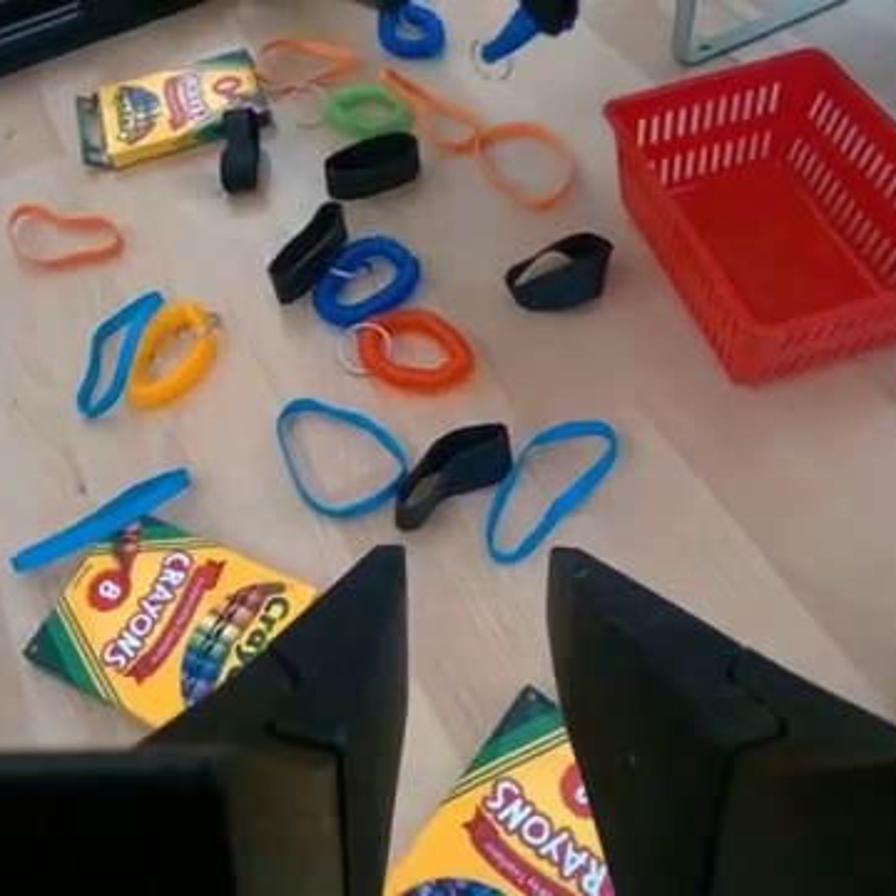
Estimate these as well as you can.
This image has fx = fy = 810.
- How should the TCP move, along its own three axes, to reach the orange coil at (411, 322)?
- left by 0.011 m, down by 0.026 m and forward by 0.290 m
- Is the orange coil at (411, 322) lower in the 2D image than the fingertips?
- no
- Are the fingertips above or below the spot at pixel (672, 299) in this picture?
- below
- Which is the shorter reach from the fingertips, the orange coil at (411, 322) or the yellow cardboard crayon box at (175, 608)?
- the yellow cardboard crayon box
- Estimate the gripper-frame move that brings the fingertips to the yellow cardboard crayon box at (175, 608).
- left by 0.103 m, down by 0.116 m and forward by 0.177 m
